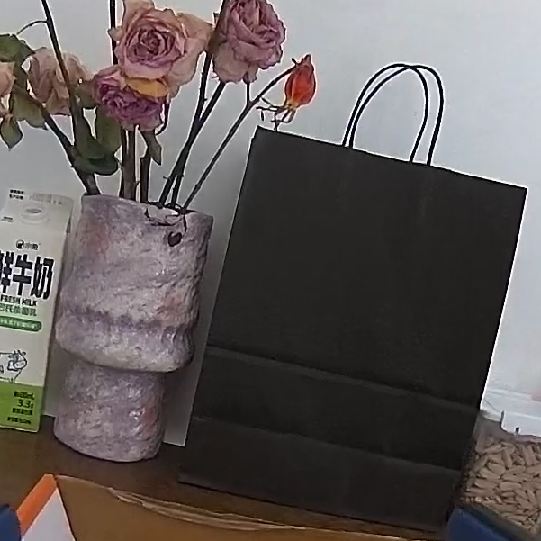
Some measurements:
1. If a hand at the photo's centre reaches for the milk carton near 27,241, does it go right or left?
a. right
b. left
b.
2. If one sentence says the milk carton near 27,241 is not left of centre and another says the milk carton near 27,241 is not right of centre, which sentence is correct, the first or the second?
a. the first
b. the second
b.
